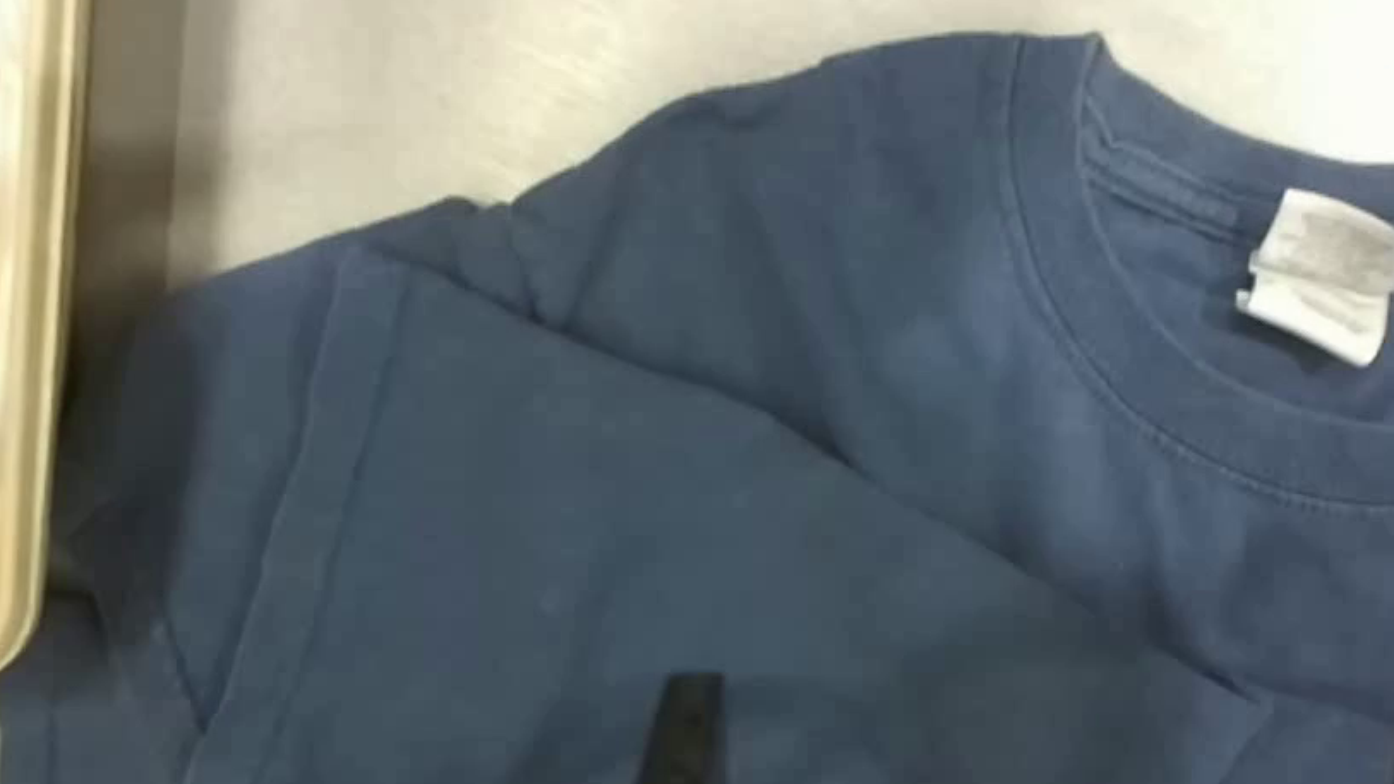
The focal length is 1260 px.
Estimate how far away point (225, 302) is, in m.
0.314
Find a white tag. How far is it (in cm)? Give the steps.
Location: (1326, 270)
Edges: (1298, 338), (1360, 210)
Size in the image = √((1360 - 1298)² + (338 - 210)²) = 142 px
Physical size ≈ 3.1 cm
Distance from the camera = focal length × physical size / size in the image = 1260 × 3.1 / 142 = 27.5 cm
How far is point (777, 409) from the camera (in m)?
0.307
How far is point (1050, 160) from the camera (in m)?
0.293
